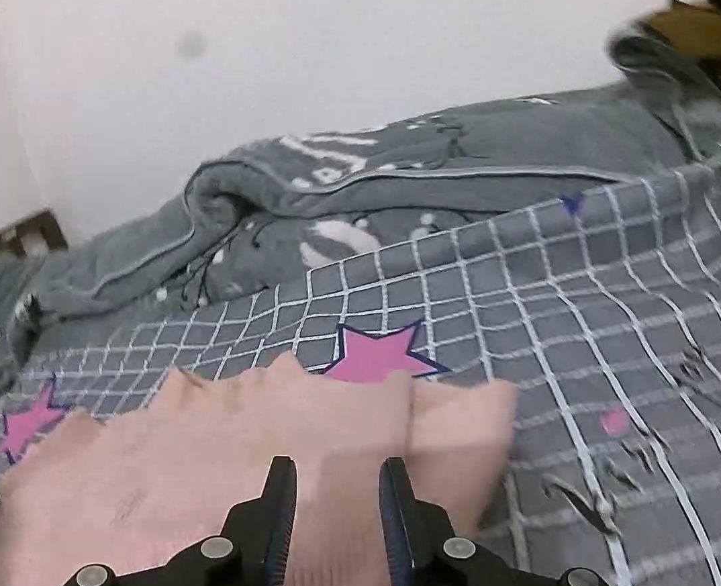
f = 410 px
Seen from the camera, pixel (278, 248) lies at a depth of 496 millimetres.
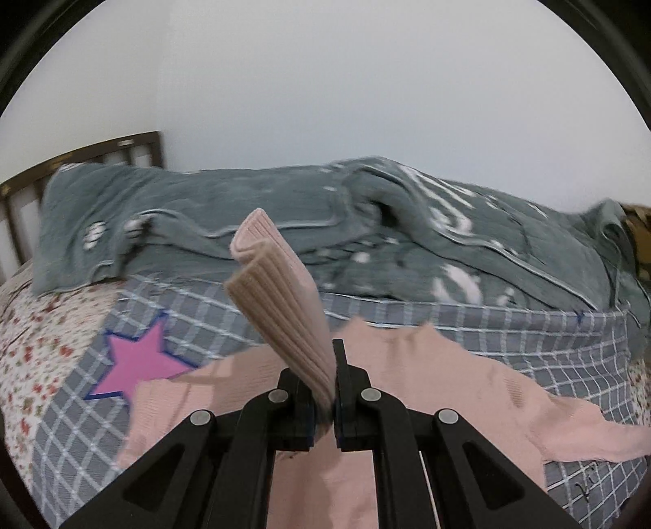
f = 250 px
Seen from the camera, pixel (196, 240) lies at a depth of 379 millimetres.
